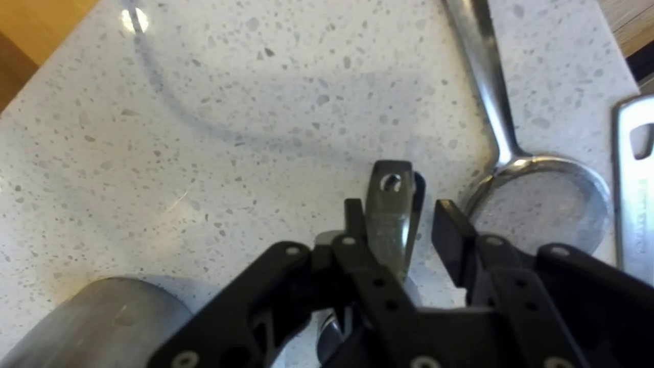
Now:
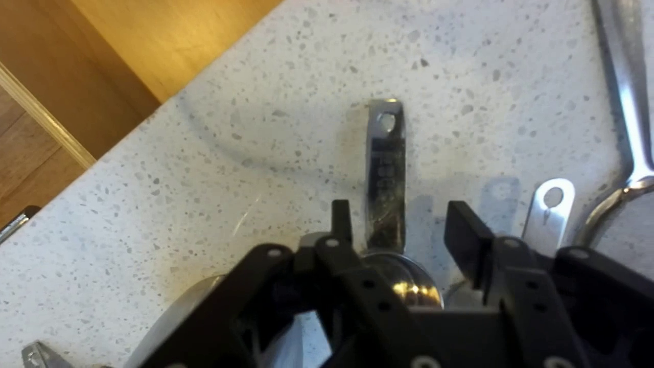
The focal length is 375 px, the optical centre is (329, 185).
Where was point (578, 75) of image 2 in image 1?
[433, 59]
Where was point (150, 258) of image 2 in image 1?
[31, 266]
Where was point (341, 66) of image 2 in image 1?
[182, 59]
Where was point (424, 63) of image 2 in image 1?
[269, 53]
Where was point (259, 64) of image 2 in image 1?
[96, 61]
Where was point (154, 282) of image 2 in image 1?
[41, 288]
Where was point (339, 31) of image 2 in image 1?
[173, 23]
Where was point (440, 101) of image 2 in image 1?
[293, 93]
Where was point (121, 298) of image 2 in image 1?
[12, 305]
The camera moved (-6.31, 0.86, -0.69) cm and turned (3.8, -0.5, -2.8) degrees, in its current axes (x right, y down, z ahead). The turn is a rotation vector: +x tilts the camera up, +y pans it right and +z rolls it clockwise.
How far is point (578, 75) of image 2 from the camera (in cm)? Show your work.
Match in image 1: (433, 59)
Lens distortion: small
With the camera's turn undone = (433, 59) rotated by (-3.8, 0.5, 2.8) degrees = (440, 91)
Parallax in x = 440 - 578 = -138 px
Pixels from centre = 440 - 329 = 111 px
Depth = (focal length * move right - pixels from centre * move ahead) / parallax = (375 * (-6.31) - 111 * (-0.69)) / (-138) = (-2366.25 - (-76.59)) / (-138) = -2289.66 / (-138) = 16.6 cm
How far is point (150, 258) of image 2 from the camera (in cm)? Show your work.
Match in image 1: (31, 266)
Lens distortion: small
With the camera's turn undone = (31, 266) rotated by (-3.8, 0.5, 2.8) degrees = (28, 277)
Parallax in x = 28 - 150 = -122 px
Pixels from centre = 28 - 329 = -301 px
Depth = (focal length * move right - pixels from centre * move ahead) / parallax = (375 * (-6.31) - (-301) * (-0.69)) / (-122) = (-2366.25 - 207.69) / (-122) = -2573.94 / (-122) = 21.1 cm
